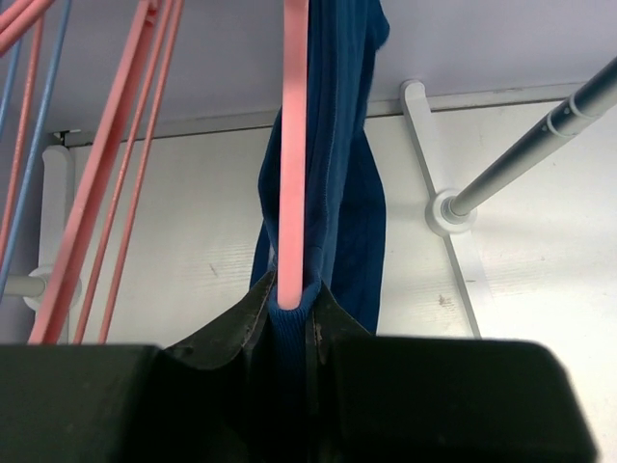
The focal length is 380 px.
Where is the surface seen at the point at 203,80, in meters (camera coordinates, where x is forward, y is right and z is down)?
(0.462, -0.124, -0.193)

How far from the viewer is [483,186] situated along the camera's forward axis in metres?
0.357

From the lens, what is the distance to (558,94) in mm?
528

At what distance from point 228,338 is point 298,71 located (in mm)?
90

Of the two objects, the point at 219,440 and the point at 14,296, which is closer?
the point at 219,440

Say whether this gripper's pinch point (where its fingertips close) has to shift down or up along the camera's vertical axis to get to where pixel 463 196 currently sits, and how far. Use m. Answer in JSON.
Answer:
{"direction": "up", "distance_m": 0.062}

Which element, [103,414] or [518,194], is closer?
[103,414]

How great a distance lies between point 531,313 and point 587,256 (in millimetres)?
107

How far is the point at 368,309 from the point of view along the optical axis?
0.469m

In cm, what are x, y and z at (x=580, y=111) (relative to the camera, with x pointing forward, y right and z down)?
(22.1, 16.4, -7.5)

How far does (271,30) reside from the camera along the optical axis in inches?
15.51

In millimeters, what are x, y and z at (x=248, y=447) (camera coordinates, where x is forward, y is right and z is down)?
(77, -12, 43)

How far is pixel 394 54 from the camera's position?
0.448 meters

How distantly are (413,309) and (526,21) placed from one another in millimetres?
353

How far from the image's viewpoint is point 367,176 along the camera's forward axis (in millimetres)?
500

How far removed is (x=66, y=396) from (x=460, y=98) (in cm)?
59.5

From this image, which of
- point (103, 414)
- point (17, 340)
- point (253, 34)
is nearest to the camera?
point (103, 414)

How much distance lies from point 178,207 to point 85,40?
21.1 centimetres

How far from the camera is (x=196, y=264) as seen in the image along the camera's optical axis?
0.489 metres

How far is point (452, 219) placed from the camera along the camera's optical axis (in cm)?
45.9

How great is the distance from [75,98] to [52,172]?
0.103m

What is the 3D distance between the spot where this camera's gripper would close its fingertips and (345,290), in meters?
0.329

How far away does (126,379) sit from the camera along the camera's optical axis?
0.107 feet

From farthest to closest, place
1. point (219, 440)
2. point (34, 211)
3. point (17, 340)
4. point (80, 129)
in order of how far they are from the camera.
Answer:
point (80, 129), point (34, 211), point (17, 340), point (219, 440)

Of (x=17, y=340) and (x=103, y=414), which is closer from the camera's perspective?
(x=103, y=414)

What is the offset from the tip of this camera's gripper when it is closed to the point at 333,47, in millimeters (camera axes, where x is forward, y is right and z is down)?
(8, 17, -97)

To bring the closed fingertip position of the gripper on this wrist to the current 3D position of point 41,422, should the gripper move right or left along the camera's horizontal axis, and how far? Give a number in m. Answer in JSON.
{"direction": "left", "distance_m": 0.016}
